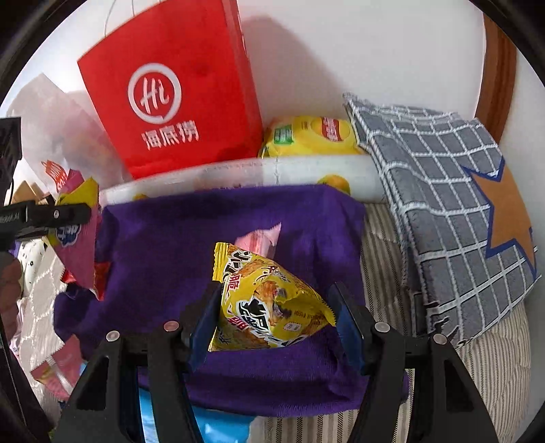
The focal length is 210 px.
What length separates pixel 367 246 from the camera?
0.679 feet

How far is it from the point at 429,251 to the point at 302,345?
12.3cm

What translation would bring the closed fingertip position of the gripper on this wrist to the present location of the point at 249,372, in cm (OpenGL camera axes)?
(-2.3, -7.5, -0.9)

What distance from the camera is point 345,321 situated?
0.09 m

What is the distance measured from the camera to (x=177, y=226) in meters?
0.24

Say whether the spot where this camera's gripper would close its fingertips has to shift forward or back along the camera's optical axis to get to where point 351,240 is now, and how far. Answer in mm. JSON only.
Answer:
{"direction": "forward", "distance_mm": 44}

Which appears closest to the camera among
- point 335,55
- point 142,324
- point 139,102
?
point 142,324

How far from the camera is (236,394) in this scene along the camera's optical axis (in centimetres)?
11.3

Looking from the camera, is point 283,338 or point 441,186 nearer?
point 283,338

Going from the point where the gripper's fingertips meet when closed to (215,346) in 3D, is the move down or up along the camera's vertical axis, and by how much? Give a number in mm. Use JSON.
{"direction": "down", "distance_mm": 31}

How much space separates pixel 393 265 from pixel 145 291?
26.3 cm

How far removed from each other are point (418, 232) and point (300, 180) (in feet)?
0.43

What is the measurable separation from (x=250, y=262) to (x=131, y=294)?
0.577 feet

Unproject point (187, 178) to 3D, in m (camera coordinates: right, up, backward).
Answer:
(-0.107, 0.065, -0.231)

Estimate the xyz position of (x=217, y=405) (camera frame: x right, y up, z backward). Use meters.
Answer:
(-0.038, -0.111, -0.095)

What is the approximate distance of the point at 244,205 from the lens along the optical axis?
9.01 inches

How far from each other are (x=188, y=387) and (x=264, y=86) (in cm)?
39.0

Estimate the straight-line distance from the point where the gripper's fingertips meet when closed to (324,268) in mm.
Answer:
61

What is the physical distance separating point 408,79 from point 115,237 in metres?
0.53

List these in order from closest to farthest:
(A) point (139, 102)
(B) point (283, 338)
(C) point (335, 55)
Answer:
1. (B) point (283, 338)
2. (A) point (139, 102)
3. (C) point (335, 55)

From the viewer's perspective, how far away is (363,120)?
189 millimetres

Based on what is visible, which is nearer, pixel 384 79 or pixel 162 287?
pixel 162 287

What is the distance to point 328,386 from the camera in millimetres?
114

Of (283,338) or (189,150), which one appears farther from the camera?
(189,150)

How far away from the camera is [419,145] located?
21.1cm

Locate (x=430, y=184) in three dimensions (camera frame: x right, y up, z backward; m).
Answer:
(0.170, 0.052, -0.182)

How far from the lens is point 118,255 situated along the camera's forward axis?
22.3 centimetres
